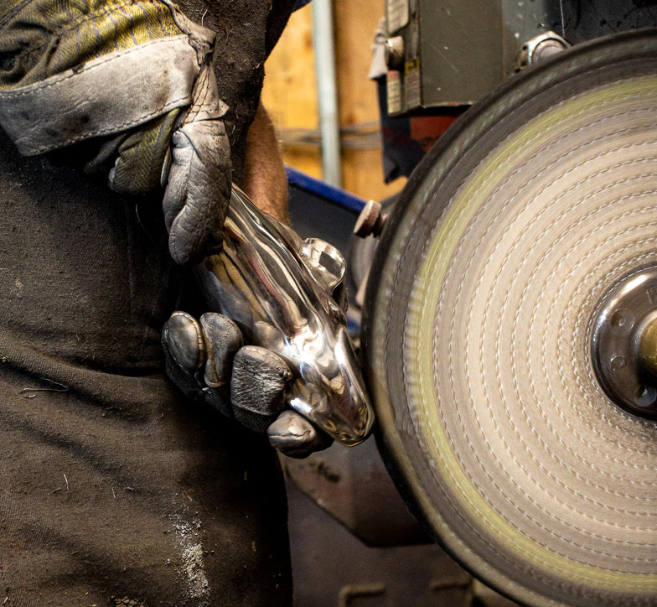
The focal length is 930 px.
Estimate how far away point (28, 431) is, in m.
0.506
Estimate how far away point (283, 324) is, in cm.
52.1
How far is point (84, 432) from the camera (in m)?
0.520
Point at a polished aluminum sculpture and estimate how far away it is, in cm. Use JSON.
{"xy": [292, 313], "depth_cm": 52.1}
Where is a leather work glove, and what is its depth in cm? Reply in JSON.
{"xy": [236, 379], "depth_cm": 51.5}
